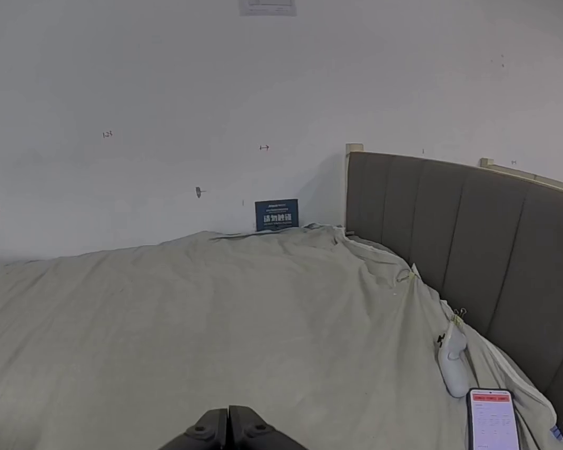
Operator: Depth check: which is nearer the camera, the spot at 319,103 or the spot at 205,273?
Robot: I'd say the spot at 205,273.
Operator: Depth check: which is nearer the camera, the spot at 334,39 or the spot at 336,439?
Robot: I'd say the spot at 336,439.
Operator: Depth check: which is nearer the camera, the spot at 36,58 or the spot at 116,346?
Robot: I'd say the spot at 116,346.
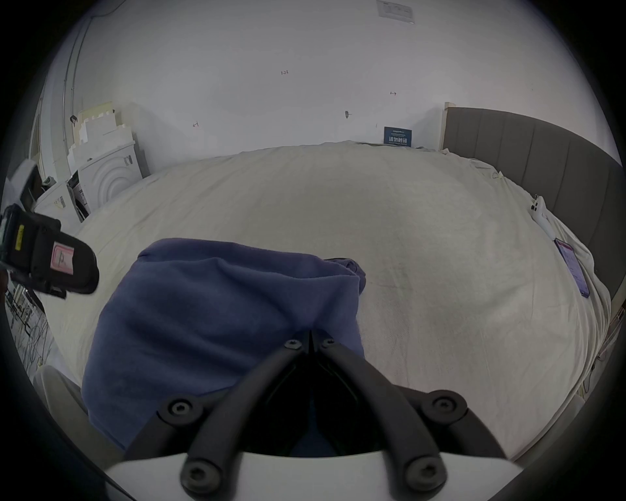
Operator: Depth check: which is nearer the camera, the spot at 282,183 or the spot at 281,115?
Robot: I'd say the spot at 282,183.
Operator: Depth check: which is nearer the camera, the spot at 200,195 or the spot at 188,166?
Robot: I'd say the spot at 200,195.
Operator: Depth check: which is nearer the camera, the spot at 321,223 or the spot at 353,104?
Robot: I'd say the spot at 321,223.
